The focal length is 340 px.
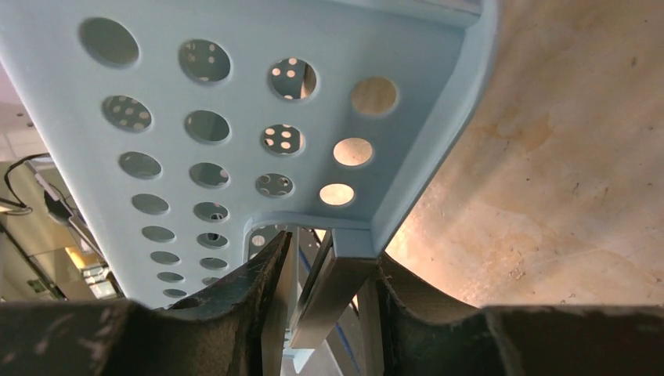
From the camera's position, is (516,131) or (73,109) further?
(516,131)

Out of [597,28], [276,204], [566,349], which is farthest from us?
[597,28]

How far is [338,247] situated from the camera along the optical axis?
0.11m

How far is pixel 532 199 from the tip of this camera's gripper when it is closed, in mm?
113

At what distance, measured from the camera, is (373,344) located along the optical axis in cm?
9.1

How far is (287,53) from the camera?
0.241 feet

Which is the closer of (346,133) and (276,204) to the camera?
(346,133)

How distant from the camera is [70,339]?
3.1 cm

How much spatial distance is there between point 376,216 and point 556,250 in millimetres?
118

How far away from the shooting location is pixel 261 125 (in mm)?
89

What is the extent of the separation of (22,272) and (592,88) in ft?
17.60

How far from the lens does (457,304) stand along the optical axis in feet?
0.24

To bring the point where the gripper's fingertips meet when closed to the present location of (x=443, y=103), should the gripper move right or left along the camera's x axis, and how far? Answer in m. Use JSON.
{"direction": "right", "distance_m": 0.030}

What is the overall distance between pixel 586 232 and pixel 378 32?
149 mm

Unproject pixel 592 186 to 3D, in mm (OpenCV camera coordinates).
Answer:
(117, -2, 150)

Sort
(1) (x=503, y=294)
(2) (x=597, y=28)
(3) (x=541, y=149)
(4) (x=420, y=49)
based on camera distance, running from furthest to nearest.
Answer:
1. (1) (x=503, y=294)
2. (3) (x=541, y=149)
3. (2) (x=597, y=28)
4. (4) (x=420, y=49)

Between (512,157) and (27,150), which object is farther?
(27,150)

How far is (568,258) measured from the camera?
6.53 inches

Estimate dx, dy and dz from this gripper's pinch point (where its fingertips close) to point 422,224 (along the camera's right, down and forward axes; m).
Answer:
(0.072, 0.005, 0.106)

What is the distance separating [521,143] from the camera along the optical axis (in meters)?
0.17

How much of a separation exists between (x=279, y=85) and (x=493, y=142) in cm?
14.6

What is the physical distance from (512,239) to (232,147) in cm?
16.7

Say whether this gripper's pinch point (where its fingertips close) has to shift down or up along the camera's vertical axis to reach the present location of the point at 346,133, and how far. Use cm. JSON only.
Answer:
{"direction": "up", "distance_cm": 3.5}

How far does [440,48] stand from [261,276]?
7.1cm

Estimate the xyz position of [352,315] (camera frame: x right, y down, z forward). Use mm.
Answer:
(24, 146, 395)

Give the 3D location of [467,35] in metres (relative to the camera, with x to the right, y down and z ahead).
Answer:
(0.027, -0.031, 0.068)

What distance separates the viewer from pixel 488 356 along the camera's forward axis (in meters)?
0.03
